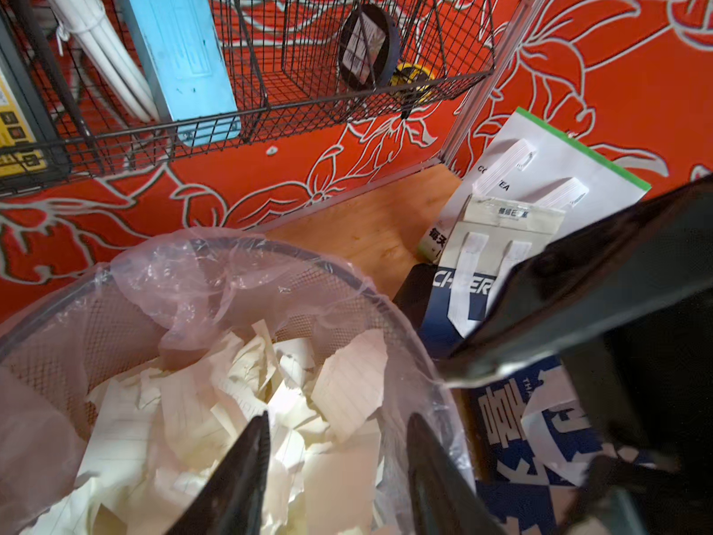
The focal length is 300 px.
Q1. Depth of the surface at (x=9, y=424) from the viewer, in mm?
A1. 130 mm

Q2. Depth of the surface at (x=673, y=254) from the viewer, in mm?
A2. 77 mm

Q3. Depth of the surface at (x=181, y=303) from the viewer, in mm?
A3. 190 mm

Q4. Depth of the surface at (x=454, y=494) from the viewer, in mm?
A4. 67 mm

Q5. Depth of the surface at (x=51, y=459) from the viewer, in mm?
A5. 153 mm

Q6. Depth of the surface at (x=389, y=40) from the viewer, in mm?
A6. 322 mm

